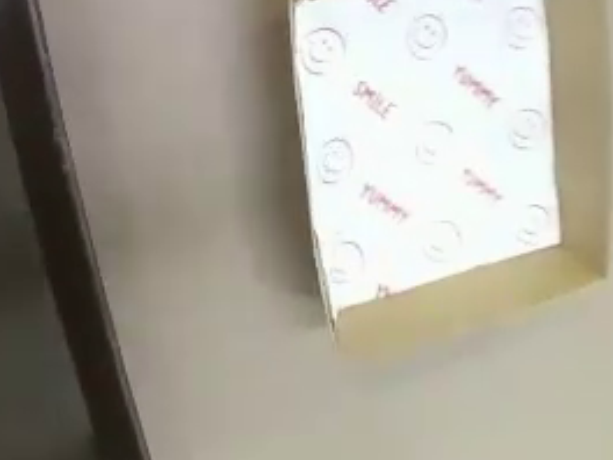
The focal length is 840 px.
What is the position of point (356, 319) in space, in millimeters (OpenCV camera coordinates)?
(20, 37, 343)

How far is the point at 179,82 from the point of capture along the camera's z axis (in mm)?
297

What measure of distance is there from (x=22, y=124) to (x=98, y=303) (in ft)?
0.22

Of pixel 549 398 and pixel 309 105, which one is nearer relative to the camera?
pixel 309 105

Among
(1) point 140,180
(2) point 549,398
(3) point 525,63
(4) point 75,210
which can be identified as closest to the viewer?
(4) point 75,210

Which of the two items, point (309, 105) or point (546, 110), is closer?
point (309, 105)

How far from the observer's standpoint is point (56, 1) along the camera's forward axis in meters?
0.27

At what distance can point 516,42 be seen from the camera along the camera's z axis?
33.6 cm

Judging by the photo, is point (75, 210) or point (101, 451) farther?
point (101, 451)

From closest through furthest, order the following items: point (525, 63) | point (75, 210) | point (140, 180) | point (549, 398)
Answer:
point (75, 210)
point (140, 180)
point (525, 63)
point (549, 398)

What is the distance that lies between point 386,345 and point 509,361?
84mm

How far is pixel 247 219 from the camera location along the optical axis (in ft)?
1.06

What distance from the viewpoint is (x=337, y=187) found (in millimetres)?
327

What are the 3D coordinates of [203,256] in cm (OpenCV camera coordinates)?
(-4.0, 1.0, 32.1)

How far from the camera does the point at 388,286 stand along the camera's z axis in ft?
1.15

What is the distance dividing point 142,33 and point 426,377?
0.20m

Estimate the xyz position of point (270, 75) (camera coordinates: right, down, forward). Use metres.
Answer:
(-0.014, -0.057, 0.309)

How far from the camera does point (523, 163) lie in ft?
1.17

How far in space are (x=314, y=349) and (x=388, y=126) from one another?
98 mm

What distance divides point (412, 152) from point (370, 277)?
5.5 cm

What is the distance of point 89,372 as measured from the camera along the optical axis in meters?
0.32

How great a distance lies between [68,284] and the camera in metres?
0.30

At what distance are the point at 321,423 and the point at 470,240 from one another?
0.340 ft
